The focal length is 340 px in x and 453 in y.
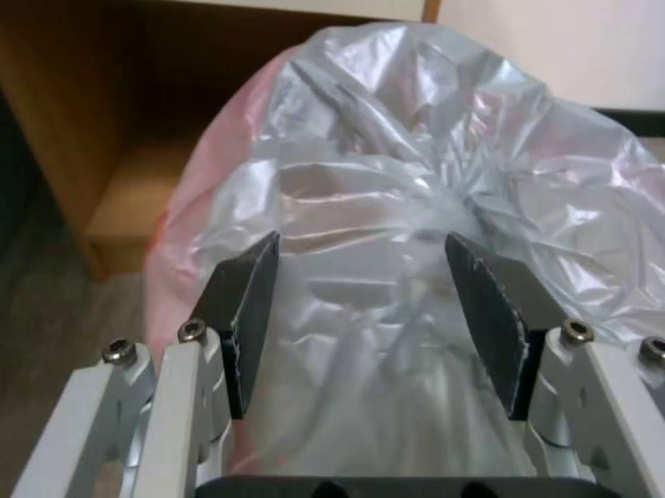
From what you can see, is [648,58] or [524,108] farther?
[648,58]

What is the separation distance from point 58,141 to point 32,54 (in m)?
0.067

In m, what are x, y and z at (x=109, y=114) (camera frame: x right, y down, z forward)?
(-0.306, -0.137, 0.458)

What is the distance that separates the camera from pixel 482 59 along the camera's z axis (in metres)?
0.172

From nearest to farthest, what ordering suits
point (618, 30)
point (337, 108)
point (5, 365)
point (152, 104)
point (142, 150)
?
point (337, 108) → point (5, 365) → point (142, 150) → point (152, 104) → point (618, 30)

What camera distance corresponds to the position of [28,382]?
1.238ft

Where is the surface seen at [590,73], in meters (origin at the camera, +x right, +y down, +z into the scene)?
(0.535, -0.273, 0.697)

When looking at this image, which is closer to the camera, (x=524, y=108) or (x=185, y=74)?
(x=524, y=108)

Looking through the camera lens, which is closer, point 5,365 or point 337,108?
point 337,108

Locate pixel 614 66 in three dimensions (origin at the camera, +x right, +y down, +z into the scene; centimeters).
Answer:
(58.0, -28.3, 69.2)

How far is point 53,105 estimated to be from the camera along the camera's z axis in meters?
0.356

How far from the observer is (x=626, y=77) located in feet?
2.322

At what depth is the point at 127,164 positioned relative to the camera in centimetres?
48.2

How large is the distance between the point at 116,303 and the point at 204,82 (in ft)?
1.077

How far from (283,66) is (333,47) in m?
0.026

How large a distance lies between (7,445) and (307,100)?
1.381ft

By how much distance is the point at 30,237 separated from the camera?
477 millimetres

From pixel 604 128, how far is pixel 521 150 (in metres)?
0.038

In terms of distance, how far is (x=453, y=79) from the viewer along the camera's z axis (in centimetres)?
16.6

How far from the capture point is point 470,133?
0.162 m

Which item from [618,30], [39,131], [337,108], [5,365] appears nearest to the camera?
[337,108]

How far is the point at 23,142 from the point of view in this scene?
0.485 metres

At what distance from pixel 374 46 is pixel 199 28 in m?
0.494
